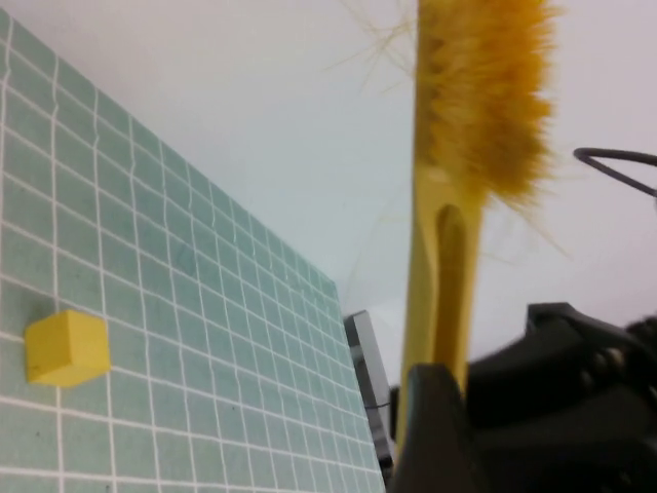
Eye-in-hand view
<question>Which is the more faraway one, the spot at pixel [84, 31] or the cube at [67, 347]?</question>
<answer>spot at pixel [84, 31]</answer>
